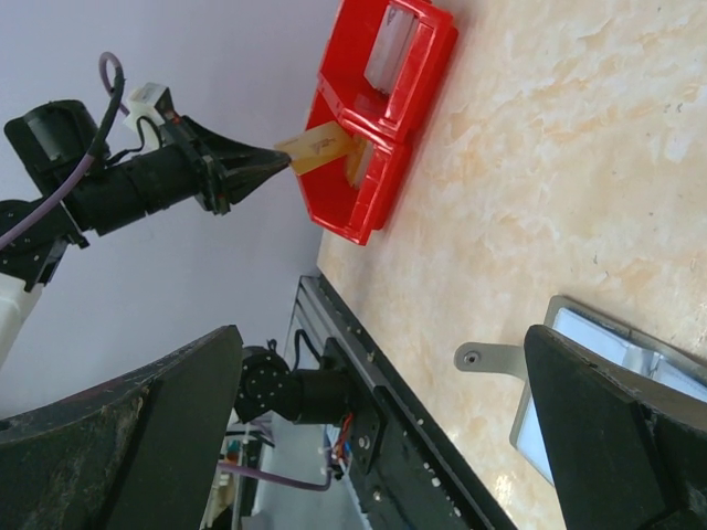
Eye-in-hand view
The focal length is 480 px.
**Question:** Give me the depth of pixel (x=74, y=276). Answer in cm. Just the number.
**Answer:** 73.4

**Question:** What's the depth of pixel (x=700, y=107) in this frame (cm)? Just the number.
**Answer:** 21.4

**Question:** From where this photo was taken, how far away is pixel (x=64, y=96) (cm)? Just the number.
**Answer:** 65.9

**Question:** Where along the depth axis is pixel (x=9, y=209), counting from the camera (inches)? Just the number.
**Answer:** 16.9

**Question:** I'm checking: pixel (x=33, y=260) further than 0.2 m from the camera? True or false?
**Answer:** True

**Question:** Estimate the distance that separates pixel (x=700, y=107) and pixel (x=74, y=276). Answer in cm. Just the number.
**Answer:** 78.0

